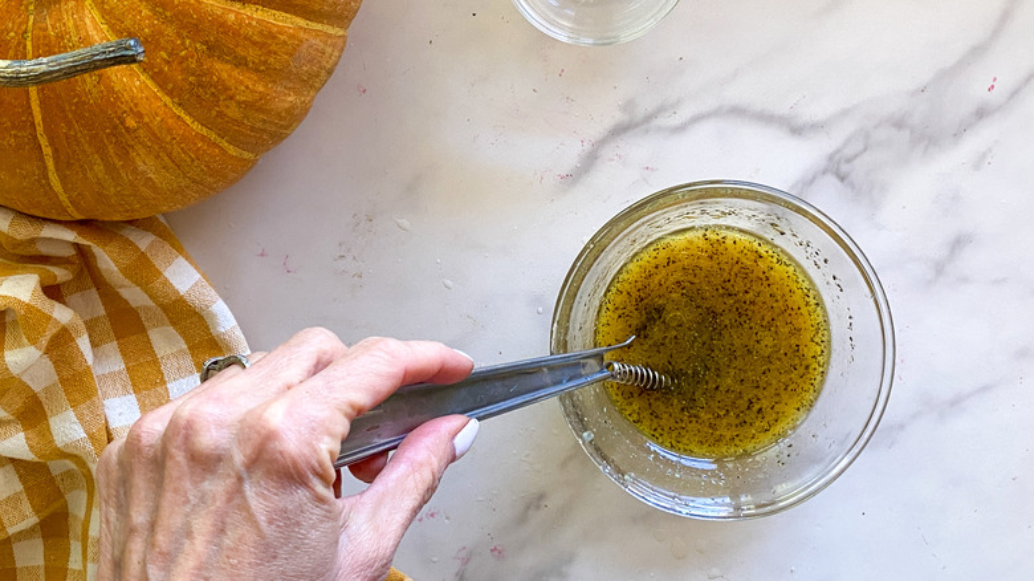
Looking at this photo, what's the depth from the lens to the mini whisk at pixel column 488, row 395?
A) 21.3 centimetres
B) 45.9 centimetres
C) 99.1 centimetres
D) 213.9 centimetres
B)
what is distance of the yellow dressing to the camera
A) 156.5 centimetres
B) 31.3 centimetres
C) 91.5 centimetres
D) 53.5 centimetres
D)
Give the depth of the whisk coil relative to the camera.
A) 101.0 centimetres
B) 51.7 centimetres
B)
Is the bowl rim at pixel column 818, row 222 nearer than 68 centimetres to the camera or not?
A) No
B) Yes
B)
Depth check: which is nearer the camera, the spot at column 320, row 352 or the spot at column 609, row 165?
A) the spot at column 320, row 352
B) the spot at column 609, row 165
A)
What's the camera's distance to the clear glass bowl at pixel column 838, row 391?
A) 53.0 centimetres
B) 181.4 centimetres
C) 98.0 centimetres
A)
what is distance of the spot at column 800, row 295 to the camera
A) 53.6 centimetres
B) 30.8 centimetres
A)
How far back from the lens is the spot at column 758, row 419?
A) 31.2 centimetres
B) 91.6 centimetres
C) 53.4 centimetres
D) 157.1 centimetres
C)
